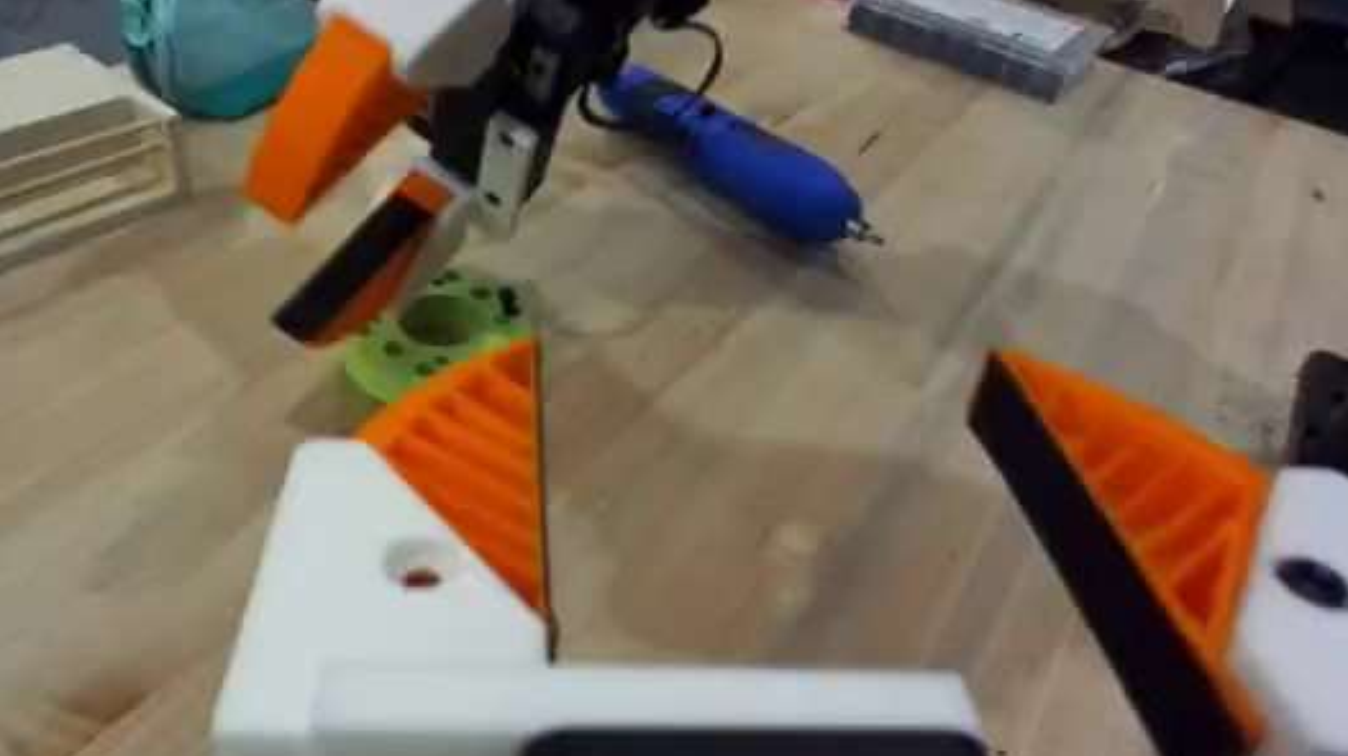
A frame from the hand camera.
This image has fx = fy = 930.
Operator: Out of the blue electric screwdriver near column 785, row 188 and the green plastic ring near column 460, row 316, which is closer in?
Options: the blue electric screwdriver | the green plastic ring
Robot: the green plastic ring
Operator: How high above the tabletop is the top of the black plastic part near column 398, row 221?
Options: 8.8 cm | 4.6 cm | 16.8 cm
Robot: 8.8 cm
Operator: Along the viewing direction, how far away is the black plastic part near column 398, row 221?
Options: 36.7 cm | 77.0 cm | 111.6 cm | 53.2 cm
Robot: 36.7 cm
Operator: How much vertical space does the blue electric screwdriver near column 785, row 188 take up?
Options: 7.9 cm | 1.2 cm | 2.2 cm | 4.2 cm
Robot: 4.2 cm
